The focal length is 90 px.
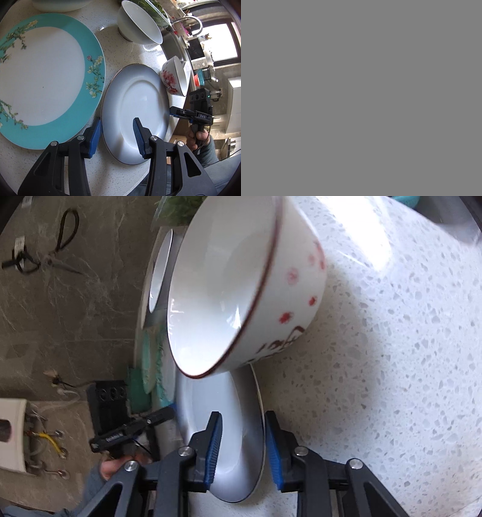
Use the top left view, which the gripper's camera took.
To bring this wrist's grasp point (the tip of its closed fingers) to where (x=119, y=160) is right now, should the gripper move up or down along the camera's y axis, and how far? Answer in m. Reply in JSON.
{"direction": "down", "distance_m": 0.070}

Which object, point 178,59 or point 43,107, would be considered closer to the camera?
point 43,107

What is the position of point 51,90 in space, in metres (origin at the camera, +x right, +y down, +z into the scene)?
(-0.086, -0.011, 0.099)

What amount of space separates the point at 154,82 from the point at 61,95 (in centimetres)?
19.3

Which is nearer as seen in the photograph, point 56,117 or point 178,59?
point 56,117

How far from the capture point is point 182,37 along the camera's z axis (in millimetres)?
705

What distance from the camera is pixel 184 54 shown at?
79.1cm

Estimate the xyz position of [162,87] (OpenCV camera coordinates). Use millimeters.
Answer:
(115, -29, 226)

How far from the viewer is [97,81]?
0.122 m

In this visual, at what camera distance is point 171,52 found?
85.7 centimetres

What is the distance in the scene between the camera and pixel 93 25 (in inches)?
5.61

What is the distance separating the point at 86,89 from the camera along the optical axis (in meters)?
0.120

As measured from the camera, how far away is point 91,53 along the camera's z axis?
125mm

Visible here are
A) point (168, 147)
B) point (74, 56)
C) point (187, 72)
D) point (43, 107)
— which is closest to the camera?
point (168, 147)

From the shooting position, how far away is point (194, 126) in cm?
20.6

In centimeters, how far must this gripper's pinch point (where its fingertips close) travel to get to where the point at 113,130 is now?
1.5

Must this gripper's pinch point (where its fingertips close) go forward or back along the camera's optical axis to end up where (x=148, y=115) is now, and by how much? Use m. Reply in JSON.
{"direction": "forward", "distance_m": 0.064}

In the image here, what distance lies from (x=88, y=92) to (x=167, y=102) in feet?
0.710

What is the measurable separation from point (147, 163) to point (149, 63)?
0.276m

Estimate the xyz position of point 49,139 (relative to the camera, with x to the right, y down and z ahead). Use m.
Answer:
(-0.080, 0.047, 0.078)

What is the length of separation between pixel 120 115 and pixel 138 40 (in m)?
0.145

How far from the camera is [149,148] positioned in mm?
70

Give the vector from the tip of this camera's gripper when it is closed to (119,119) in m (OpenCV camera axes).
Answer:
(0.002, -0.002, 0.015)

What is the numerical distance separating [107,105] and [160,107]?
154 mm

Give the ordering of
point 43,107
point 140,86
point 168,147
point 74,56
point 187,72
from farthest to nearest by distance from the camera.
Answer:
point 187,72, point 140,86, point 74,56, point 43,107, point 168,147

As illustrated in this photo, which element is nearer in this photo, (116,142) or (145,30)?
(116,142)

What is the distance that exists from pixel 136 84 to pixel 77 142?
5.62 inches
